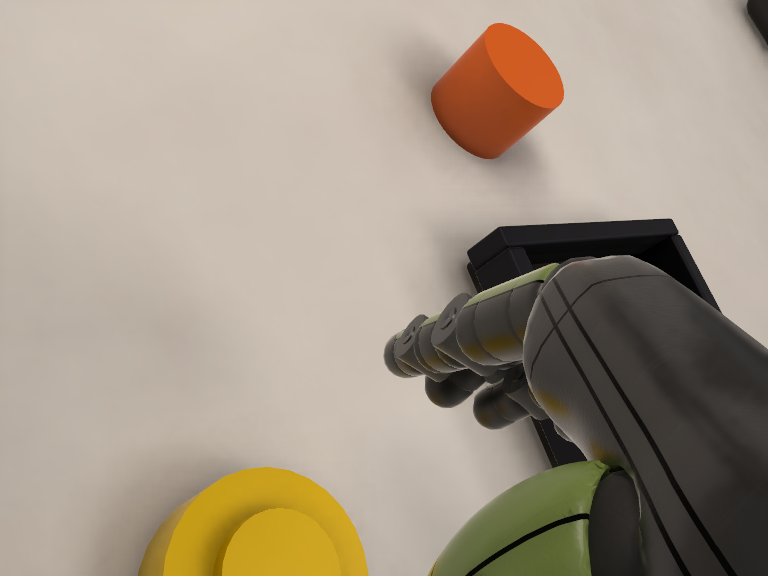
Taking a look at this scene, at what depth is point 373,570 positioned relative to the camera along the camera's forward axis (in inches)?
10.85

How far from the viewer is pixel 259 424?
27.6cm

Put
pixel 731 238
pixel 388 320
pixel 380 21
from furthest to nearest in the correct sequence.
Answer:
pixel 731 238 > pixel 380 21 > pixel 388 320

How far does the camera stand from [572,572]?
9.1 cm

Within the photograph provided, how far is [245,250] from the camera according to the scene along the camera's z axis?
0.310 metres

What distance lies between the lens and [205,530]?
0.222m

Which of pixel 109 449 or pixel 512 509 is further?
pixel 109 449

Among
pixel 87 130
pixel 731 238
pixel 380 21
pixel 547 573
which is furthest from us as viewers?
pixel 731 238

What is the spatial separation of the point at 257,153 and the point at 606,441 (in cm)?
26.7

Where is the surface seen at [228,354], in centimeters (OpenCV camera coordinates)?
(-6.0, 2.6, 28.3)

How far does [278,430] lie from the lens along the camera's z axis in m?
0.280

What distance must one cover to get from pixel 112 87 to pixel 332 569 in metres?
0.214

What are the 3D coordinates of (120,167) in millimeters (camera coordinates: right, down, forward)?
(-106, -48, 294)

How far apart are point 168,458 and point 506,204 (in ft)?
0.842

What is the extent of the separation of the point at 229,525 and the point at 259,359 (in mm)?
77

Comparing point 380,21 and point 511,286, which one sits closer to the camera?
point 511,286

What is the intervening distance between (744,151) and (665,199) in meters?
0.198

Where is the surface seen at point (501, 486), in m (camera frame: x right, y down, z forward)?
(0.053, 0.090, 0.330)

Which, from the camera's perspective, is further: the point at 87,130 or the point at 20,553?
the point at 87,130

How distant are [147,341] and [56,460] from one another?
53mm

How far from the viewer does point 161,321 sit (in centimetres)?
27.3

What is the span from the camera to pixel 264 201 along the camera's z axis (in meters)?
0.328

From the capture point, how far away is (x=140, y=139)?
1.001ft
